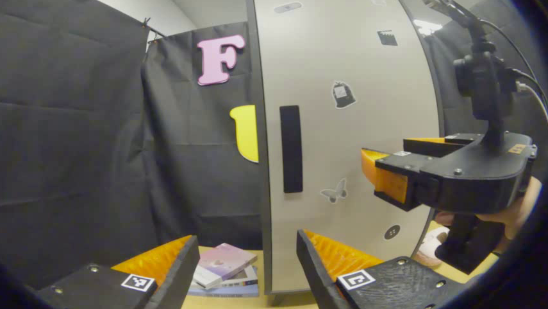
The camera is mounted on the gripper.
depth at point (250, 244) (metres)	0.968
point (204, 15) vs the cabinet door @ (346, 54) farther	point (204, 15)
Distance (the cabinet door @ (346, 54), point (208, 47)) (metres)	0.991
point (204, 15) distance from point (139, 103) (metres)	2.430
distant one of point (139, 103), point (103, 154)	point (139, 103)
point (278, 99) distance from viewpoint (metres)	0.337
